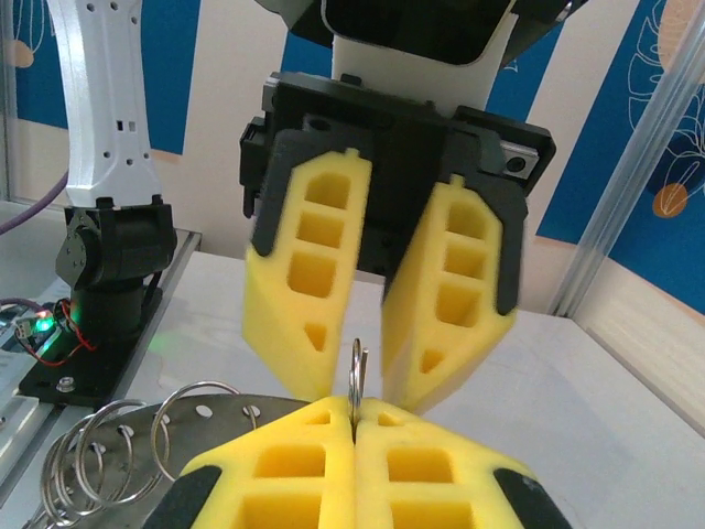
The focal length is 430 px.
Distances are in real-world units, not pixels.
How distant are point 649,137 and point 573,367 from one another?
42.9cm

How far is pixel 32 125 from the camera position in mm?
631

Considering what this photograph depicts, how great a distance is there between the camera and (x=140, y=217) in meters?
0.38

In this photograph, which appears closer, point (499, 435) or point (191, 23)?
point (499, 435)

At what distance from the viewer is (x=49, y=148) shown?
2.122 ft

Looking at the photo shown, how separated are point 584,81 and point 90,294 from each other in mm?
773

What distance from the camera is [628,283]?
0.76 m

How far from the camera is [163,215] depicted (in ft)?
1.29

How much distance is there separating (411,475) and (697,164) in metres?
0.84

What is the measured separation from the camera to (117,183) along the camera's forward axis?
14.18 inches

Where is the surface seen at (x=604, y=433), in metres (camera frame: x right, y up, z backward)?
(0.305, -0.203, -0.515)

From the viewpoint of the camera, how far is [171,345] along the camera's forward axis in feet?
1.49

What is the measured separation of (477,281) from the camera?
0.11 meters

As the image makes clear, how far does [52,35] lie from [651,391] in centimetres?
102.0

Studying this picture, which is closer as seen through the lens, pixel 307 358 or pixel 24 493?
pixel 307 358

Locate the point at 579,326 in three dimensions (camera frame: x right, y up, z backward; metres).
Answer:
(0.456, -0.123, -0.853)

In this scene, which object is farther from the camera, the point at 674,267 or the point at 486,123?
the point at 674,267
